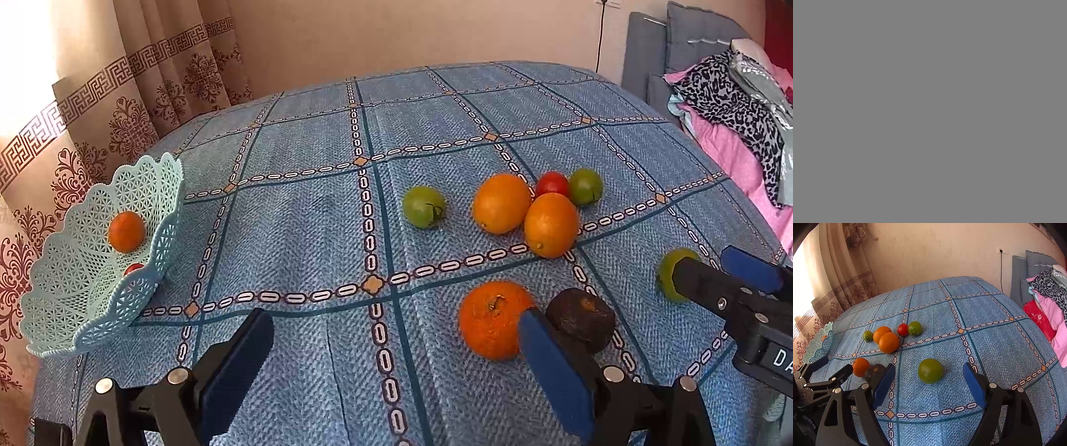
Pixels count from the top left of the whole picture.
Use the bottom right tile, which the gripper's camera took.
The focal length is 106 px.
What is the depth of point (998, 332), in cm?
16.2
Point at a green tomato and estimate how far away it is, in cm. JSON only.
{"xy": [930, 371], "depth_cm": 12.1}
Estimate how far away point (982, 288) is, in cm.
29.3
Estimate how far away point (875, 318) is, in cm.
30.2
